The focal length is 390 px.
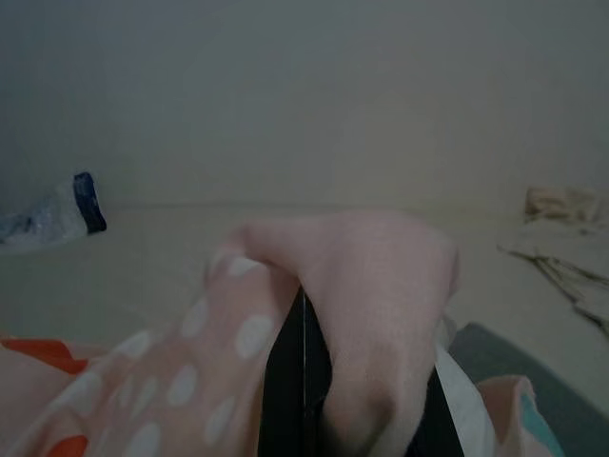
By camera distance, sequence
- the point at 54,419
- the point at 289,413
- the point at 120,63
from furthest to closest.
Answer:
the point at 120,63 > the point at 54,419 > the point at 289,413

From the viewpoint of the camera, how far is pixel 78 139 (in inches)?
35.29

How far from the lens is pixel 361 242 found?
8.9 cm

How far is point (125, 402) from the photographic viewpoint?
0.140 m

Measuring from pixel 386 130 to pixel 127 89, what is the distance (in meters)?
0.587

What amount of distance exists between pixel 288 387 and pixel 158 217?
94.8cm

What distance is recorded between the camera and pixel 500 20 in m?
0.844

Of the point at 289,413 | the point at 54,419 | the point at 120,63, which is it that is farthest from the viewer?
the point at 120,63

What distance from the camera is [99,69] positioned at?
84.0 cm

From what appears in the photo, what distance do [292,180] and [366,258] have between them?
0.867 m

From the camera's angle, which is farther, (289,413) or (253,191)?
(253,191)

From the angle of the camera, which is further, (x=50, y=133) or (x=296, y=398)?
(x=50, y=133)

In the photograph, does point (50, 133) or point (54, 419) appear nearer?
point (54, 419)

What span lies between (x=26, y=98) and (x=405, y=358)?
1.062m

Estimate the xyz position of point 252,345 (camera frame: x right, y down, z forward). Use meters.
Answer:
(-0.014, 0.033, 0.106)

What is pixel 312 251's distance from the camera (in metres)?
0.102

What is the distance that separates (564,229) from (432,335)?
3.295 ft

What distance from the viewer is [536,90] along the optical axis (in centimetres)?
86.7

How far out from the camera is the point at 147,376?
136 millimetres

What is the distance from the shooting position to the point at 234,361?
10.6 cm

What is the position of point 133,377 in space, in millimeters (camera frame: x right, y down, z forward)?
(-64, 58, 145)

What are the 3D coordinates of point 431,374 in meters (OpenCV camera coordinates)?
(0.021, 0.025, 0.064)

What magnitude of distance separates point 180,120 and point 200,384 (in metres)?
0.857
